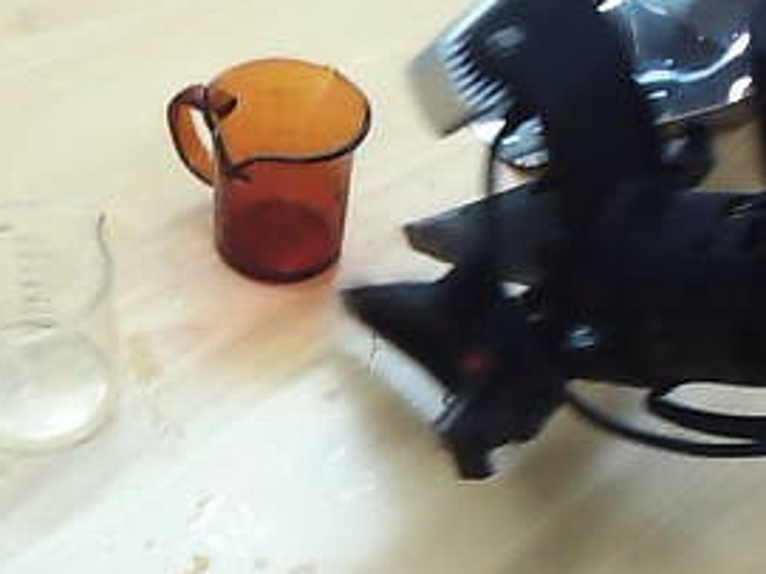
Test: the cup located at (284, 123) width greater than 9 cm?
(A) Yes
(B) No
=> B
